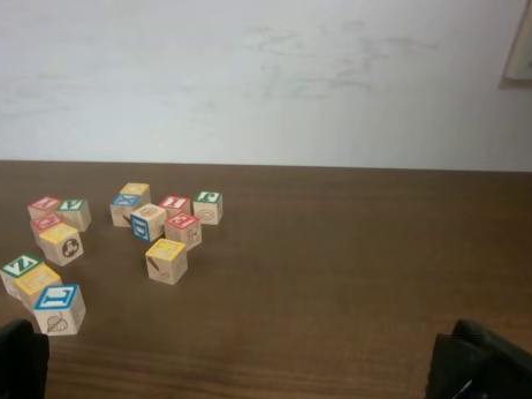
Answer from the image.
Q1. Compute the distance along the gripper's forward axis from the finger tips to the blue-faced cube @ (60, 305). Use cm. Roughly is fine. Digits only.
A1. 17

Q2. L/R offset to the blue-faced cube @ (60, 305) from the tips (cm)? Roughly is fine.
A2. left: 13

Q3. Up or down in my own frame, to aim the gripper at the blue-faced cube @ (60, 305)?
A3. down

